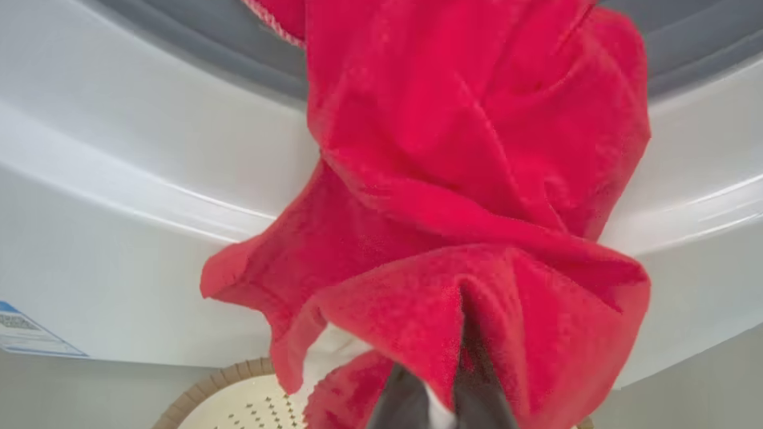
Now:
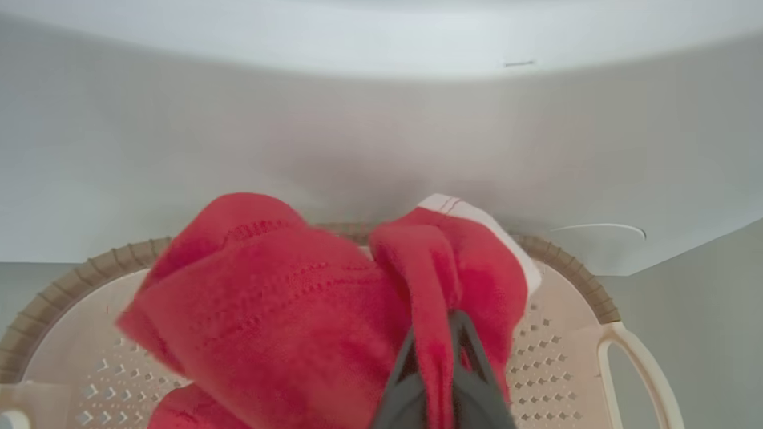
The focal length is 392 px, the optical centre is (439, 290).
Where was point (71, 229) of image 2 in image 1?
[197, 342]
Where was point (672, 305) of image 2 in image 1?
[672, 417]
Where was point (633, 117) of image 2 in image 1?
hidden
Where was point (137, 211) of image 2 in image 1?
[250, 333]
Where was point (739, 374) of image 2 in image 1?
out of view
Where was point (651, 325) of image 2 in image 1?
out of view
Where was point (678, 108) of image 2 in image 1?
hidden
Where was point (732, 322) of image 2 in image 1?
out of view
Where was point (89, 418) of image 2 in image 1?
out of view
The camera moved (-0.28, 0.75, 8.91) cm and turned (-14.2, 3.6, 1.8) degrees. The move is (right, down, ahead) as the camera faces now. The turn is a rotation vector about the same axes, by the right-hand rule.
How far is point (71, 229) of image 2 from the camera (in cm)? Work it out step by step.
In image 1: (197, 342)
Lens distortion: too large to triangulate
Estimated depth ≈ 23.3 cm
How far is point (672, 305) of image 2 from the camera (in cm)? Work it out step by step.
In image 1: (672, 417)
Lens distortion: small
Corrected for the turn = (672, 417) rotated by (14.2, -3.6, -1.8) degrees = (633, 307)
Disparity in x = 633 - 672 = -39 px
Pixels from centre = 633 - 439 = 194 px
Depth = (focal length × move right - pixels from centre × move ahead) / disparity = (392 × (-0.28) - 194 × 8.91) / (-39) = (-109.76 - 1728.54) / (-39) = -1838.3 / (-39) = 47.1 cm
